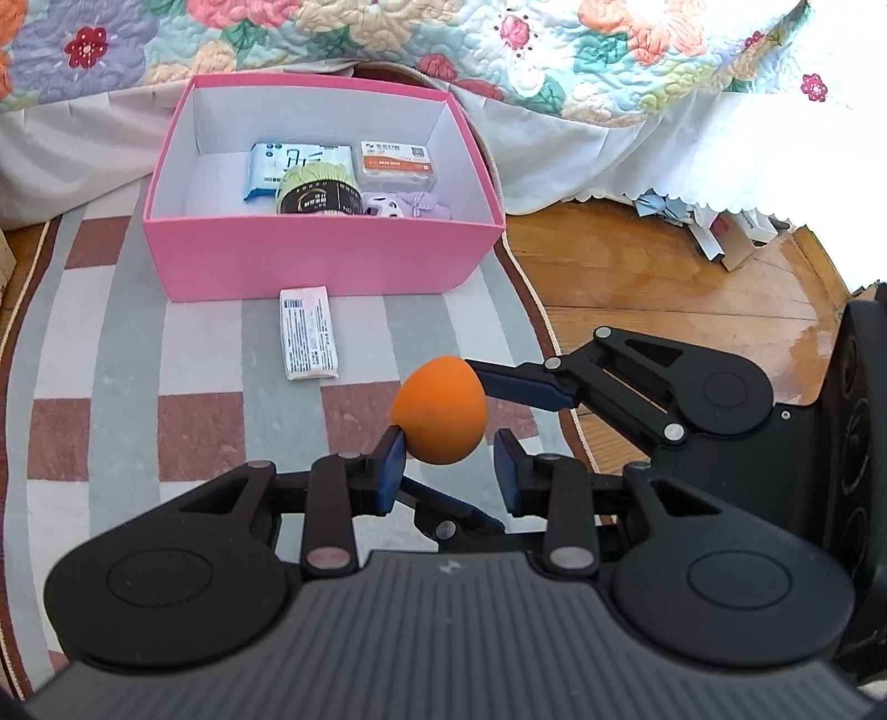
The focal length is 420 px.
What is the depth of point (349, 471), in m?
0.099
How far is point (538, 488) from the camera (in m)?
0.099
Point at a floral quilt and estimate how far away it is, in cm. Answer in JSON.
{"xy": [554, 44], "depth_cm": 36.4}
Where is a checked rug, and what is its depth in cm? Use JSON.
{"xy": [138, 387], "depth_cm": 25.9}
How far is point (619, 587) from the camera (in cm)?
5.1
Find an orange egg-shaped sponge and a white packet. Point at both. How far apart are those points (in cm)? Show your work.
Orange egg-shaped sponge: pixel (437, 413), depth ~ 15.1 cm
White packet: pixel (308, 332), depth ~ 31.8 cm
Offset across the image ~ 11.2 cm
Depth offset = 31.8 - 15.1 = 16.7 cm
Straight-line distance = sqrt(offset across the image**2 + depth offset**2) = sqrt(11.2**2 + 16.7**2) = 20.1 cm
